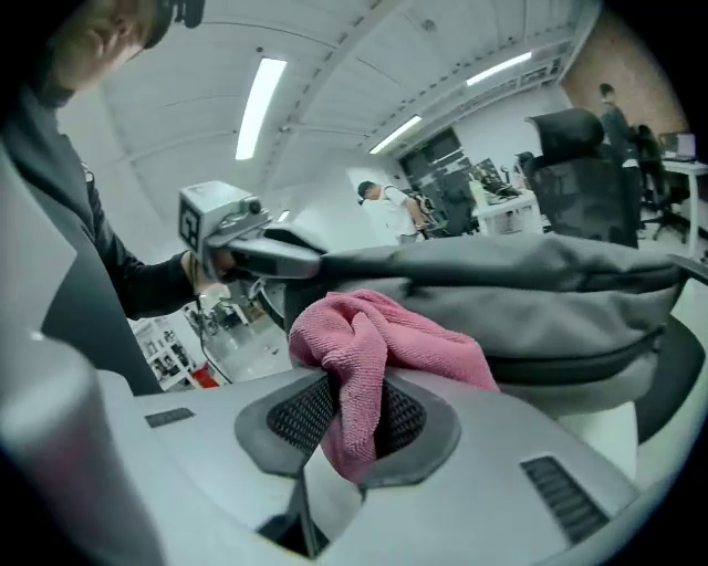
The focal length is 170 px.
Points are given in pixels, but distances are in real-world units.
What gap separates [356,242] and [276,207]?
8.911ft

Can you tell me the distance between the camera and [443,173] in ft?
13.051

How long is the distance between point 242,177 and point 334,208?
2108mm

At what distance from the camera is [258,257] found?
0.157m

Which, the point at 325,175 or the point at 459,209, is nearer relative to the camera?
the point at 459,209

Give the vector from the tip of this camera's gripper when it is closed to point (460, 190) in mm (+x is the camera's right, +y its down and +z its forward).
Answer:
(1330, -1114, 1544)

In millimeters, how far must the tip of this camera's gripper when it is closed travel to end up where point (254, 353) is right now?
3525

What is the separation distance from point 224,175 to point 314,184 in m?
2.260

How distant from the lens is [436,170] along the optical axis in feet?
13.345

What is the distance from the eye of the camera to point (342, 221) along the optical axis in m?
3.922

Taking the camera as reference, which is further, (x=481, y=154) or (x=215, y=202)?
(x=481, y=154)

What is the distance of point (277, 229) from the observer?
202 millimetres

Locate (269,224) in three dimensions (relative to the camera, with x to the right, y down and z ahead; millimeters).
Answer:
(-109, -75, 211)

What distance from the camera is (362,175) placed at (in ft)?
11.293

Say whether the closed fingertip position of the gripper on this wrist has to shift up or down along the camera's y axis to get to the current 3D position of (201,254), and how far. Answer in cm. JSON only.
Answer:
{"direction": "up", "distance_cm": 8.1}

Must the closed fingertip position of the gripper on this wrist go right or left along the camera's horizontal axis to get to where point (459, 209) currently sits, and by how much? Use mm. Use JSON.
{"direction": "right", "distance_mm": 1309}

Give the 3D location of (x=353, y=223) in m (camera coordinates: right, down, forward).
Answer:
(0.092, -1.279, 3.731)

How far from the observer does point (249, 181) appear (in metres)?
2.716

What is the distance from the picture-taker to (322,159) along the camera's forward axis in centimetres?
327.6

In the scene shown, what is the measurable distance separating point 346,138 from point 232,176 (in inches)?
91.01

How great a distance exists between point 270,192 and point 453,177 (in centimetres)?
475.5

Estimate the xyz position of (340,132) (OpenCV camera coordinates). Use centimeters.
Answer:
(-17.3, -277.7, 255.9)

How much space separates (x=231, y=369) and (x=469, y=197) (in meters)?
4.530

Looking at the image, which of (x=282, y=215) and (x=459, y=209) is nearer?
(x=459, y=209)

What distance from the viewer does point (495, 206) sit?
1.185 meters

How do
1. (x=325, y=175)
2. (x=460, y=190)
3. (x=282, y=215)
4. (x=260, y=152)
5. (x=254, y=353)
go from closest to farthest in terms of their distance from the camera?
(x=460, y=190), (x=260, y=152), (x=254, y=353), (x=325, y=175), (x=282, y=215)

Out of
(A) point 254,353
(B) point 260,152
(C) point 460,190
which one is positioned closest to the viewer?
(C) point 460,190
